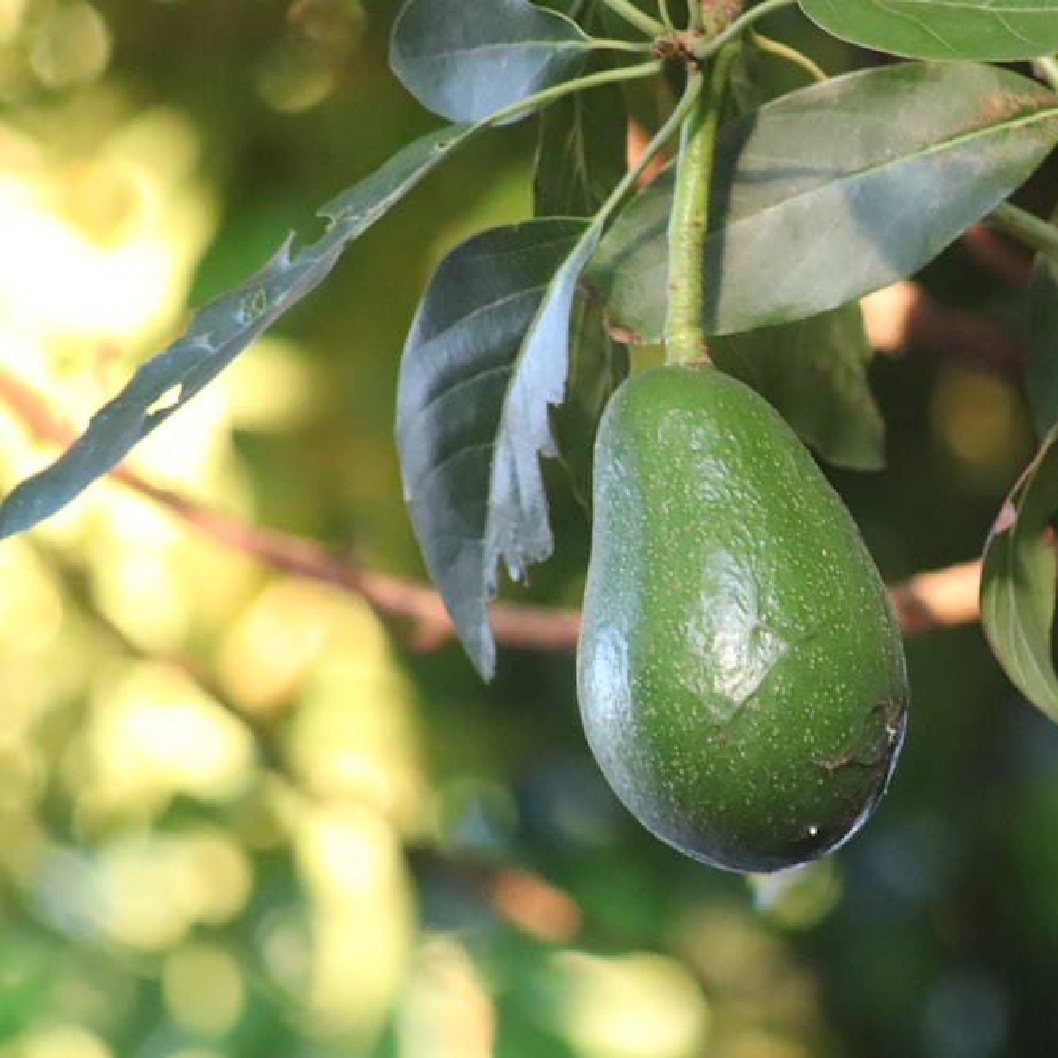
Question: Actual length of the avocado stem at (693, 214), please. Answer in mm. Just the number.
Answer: 72

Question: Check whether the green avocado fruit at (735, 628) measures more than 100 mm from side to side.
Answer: No.

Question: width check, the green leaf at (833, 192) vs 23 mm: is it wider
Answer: Yes.

